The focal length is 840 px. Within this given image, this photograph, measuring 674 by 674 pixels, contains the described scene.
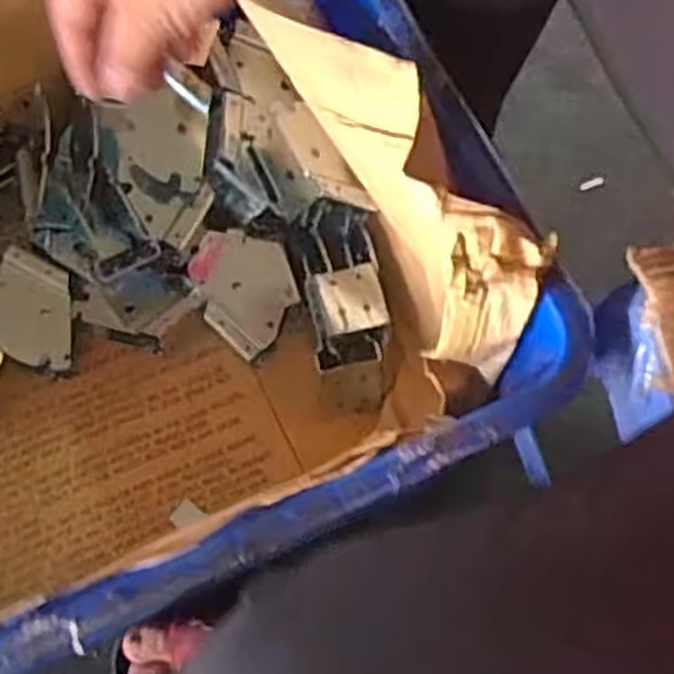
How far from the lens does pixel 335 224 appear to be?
66.6cm

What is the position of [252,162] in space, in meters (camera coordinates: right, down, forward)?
(-0.065, -0.133, 0.650)

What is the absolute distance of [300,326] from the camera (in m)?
0.697

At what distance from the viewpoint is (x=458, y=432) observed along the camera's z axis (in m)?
0.444

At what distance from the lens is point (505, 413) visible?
449mm

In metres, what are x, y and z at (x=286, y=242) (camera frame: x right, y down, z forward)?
(-0.041, -0.075, 0.677)

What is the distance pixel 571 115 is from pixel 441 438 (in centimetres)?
49.4

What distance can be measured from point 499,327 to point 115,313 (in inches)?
12.76

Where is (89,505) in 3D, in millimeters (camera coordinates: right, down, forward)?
(-193, 131, 642)

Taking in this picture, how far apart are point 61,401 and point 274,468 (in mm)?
180

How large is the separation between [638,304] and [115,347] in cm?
40.4

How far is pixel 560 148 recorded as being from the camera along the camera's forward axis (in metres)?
0.814

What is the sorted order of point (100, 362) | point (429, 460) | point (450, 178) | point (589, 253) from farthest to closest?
1. point (589, 253)
2. point (100, 362)
3. point (450, 178)
4. point (429, 460)

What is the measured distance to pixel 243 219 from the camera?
0.686m

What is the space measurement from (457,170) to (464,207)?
30 millimetres

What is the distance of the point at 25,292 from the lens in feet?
2.106

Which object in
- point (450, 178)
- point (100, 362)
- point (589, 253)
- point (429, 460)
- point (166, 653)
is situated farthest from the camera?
point (589, 253)

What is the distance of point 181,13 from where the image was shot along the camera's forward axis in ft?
1.111

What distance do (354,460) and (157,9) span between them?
0.903 ft

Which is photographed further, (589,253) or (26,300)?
(589,253)

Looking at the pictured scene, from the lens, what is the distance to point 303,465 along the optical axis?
26.66 inches

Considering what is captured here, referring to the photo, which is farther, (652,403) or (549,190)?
(549,190)

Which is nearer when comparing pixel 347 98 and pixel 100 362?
pixel 347 98
